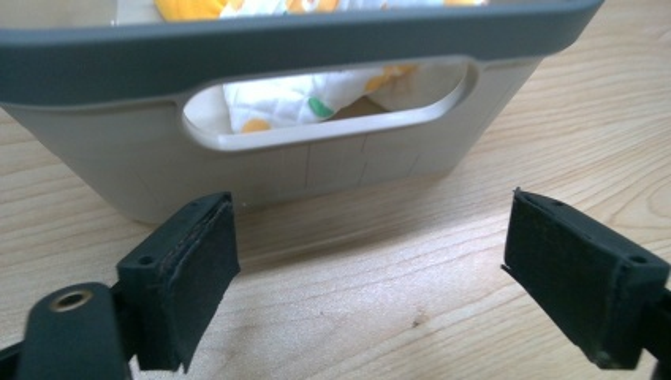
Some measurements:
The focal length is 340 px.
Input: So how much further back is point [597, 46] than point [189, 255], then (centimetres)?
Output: Approximately 18.7 cm.
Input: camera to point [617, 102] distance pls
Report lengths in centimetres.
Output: Approximately 22.2 cm.
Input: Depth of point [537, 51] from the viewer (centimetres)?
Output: Approximately 10.0 cm.
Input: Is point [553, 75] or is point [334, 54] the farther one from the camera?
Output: Point [553, 75].
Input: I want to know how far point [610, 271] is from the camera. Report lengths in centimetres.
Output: Approximately 6.4 cm.
